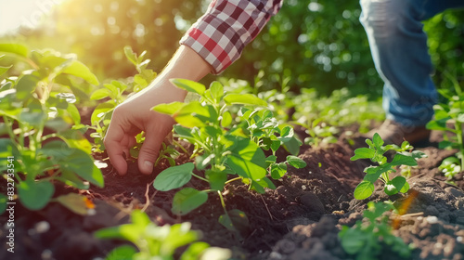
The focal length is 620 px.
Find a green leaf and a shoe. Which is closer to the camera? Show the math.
Green leaf: pixel (244, 99), depth ≈ 96.4 cm
Shoe: pixel (400, 133), depth ≈ 168.9 cm
Compare the depths: 96.4 < 168.9
Closer to the camera: green leaf
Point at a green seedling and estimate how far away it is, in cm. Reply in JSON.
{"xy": [224, 146], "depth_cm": 96.8}
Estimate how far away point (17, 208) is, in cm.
91.3
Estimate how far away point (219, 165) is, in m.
0.978
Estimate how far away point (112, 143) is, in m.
1.067
